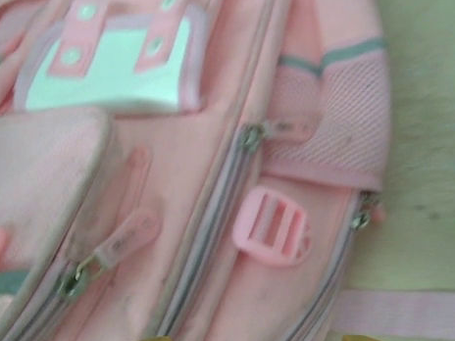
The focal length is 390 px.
- To separate the loose pink strap at pixel (443,316) from the pink buckle at pixel (275,227) by inserting the gripper between them, on which side of the pink buckle at pixel (275,227) does it enter in the image, right or left?
= right
- If the arm carries something sideways from the pink buckle at pixel (275,227) to the loose pink strap at pixel (443,316), which direction does it move across the picture, left or right?
= right
